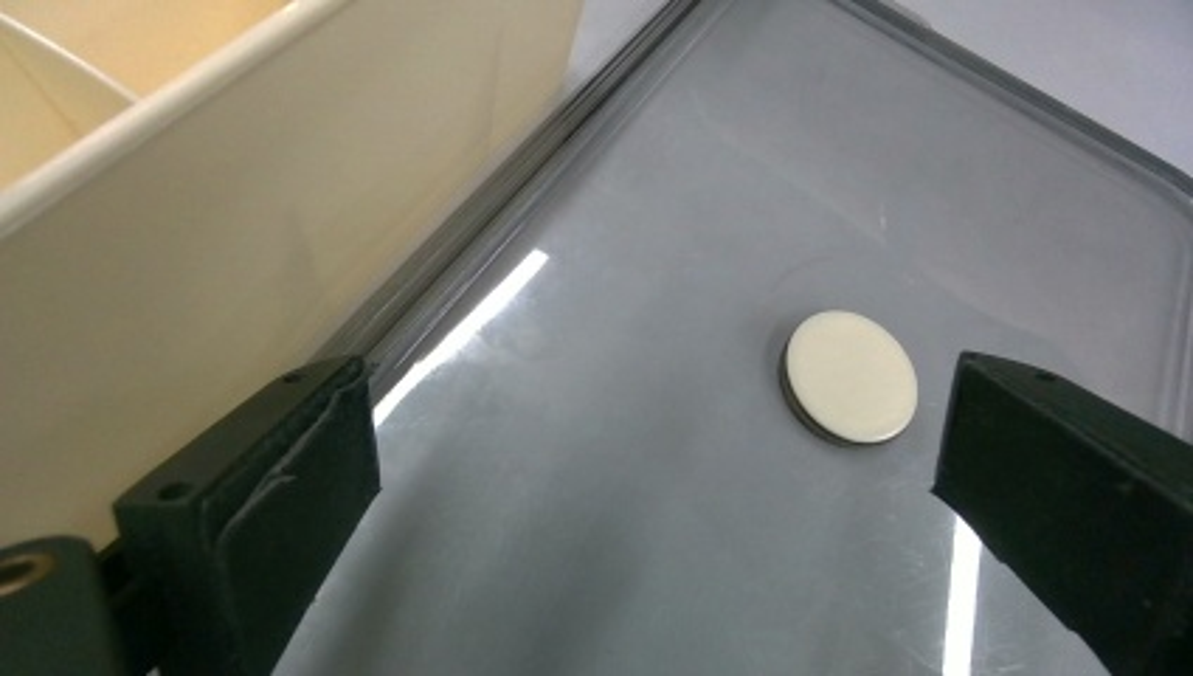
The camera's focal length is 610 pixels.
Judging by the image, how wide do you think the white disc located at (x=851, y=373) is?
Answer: 3.4 cm
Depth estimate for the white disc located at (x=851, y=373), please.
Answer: 15.3 cm
